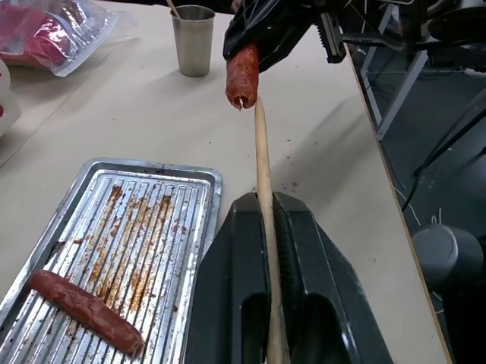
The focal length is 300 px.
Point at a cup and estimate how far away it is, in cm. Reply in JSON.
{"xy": [193, 40], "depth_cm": 41.6}
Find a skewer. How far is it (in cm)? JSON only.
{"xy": [263, 171], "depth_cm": 10.4}
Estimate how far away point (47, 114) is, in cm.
36.2
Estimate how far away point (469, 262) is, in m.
0.36
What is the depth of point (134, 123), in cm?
36.1
